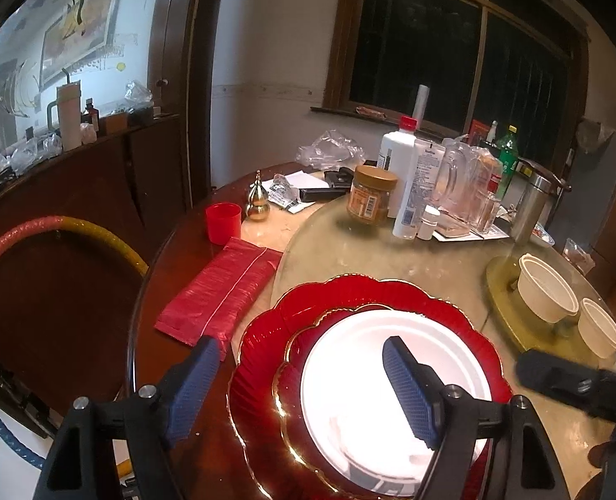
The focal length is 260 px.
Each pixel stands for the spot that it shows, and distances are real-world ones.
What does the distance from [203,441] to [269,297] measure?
17.1 cm

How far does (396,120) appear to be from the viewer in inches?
55.03

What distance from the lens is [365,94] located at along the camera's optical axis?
141.2 centimetres

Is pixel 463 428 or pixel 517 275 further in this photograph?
pixel 517 275

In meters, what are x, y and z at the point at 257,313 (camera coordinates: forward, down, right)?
(0.263, 0.067, -0.053)

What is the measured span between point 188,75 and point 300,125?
756 mm

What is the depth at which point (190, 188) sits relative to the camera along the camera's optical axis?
150.1 cm

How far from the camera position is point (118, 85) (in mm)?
713

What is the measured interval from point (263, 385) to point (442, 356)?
0.128 m

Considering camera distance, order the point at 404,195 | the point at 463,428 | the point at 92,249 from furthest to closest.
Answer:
the point at 92,249 > the point at 404,195 > the point at 463,428

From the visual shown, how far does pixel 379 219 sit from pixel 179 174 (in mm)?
1276

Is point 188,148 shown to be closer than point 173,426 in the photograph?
No

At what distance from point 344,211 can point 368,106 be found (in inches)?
51.75

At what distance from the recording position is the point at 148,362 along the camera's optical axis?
7.60 inches

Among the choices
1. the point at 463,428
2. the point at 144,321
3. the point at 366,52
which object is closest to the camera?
the point at 463,428

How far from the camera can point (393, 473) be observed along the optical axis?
0.086m

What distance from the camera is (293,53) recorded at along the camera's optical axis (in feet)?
4.062

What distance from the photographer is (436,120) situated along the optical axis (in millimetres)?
1359

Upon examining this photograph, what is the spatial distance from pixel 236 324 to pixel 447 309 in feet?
0.656

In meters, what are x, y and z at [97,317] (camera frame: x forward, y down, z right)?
(0.677, 0.226, -0.757)

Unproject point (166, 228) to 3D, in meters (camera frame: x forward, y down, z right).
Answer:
(1.232, -0.128, -0.757)

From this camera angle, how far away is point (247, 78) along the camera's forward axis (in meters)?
1.366

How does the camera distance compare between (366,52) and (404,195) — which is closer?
(404,195)
